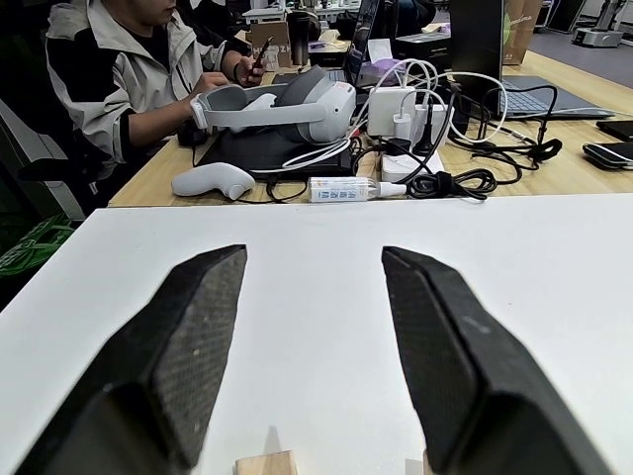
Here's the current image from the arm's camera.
Find the distance between the point at [34, 416] and the camera. Give it in inches. Round it. Answer in JSON. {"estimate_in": 9}
Find the distance between the point at [347, 378] and the camera. Give it in inches. Round it. Answer in JSON. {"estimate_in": 10}
Find the distance between the point at [538, 143] and the camera. Give it in inches. Round it. Answer in JSON. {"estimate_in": 21}
Find the distance between the point at [218, 372] and the camera. Give it in inches. Round it. Answer in JSON. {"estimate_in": 3}
Find the distance between the point at [200, 225] and the camera. Give it in inches. Round it. Answer in JSON. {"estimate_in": 16}
Find the distance between the point at [619, 362] and the camera. Give it in inches. Round it. Answer in JSON. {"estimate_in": 9}
What depth would a depth sensor at the camera report for the point at [399, 163]? Give it in inches. Round it. Answer in JSON. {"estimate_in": 19}
What is the direct line distance between the point at [200, 225] and the point at [538, 143]? Give it in inches. Round it. Answer in JSON. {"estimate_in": 23}
